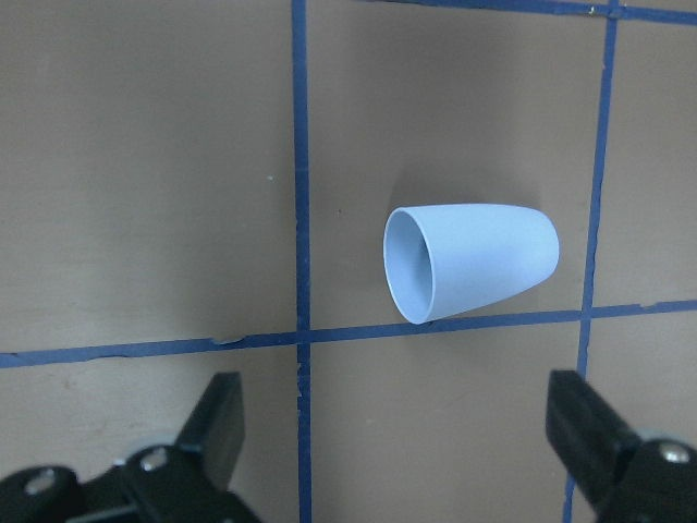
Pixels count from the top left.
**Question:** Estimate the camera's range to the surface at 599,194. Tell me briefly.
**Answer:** The surface at 599,194 sits 40.7 cm from the camera.

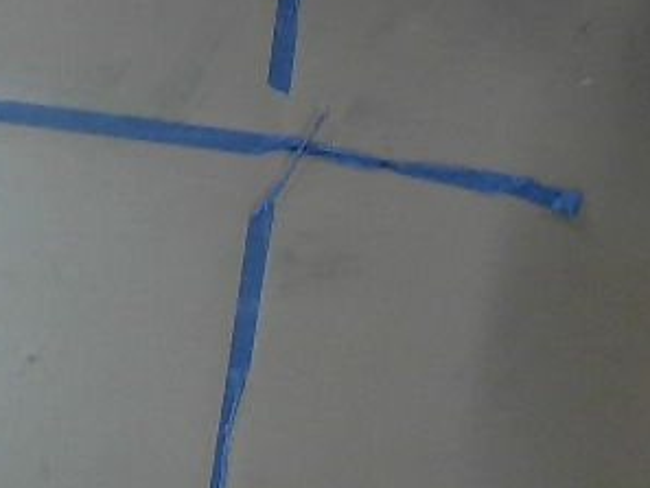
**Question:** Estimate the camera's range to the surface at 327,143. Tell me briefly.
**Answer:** The surface at 327,143 sits 44.1 cm from the camera.

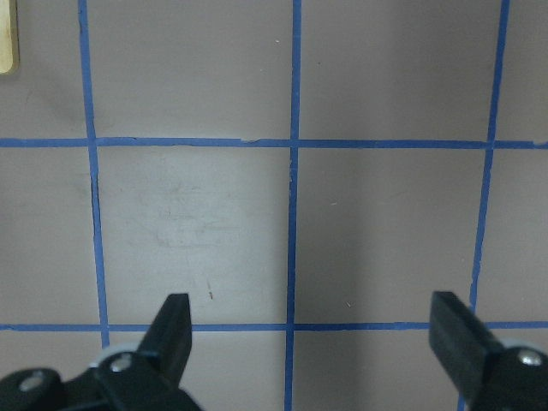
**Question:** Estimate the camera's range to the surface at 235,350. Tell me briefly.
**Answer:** The surface at 235,350 sits 50.9 cm from the camera.

